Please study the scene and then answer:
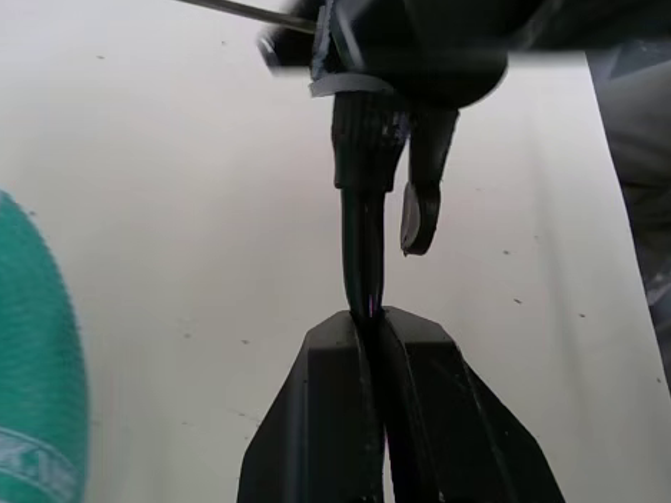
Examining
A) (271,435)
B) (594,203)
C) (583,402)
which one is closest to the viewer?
(271,435)

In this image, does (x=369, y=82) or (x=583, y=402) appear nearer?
(x=369, y=82)

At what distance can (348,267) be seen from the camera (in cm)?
9.8

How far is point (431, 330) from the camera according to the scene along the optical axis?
8.5cm

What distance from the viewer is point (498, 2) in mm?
74

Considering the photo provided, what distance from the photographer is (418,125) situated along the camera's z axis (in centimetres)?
9.7

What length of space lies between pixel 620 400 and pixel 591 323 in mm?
38

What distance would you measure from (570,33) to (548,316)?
20.4 cm

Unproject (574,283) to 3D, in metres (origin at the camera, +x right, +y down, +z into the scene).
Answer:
(0.113, 0.015, 0.271)

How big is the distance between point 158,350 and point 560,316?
0.177 metres

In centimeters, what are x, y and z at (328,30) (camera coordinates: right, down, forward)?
(-0.1, -3.4, 8.7)

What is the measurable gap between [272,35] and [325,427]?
71 millimetres

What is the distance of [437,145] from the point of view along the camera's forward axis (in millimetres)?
99

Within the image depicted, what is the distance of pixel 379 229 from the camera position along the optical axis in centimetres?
9.7

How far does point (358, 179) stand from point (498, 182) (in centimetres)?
24.2

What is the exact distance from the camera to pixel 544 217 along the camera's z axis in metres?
0.301

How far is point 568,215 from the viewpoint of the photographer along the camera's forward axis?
304 millimetres

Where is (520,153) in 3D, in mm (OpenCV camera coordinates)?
(109, -58, 339)

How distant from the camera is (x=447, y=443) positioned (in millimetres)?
63

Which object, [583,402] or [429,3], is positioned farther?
[583,402]

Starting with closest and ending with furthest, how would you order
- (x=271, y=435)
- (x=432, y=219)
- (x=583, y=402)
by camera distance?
1. (x=271, y=435)
2. (x=432, y=219)
3. (x=583, y=402)

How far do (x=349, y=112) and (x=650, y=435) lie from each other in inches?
7.89
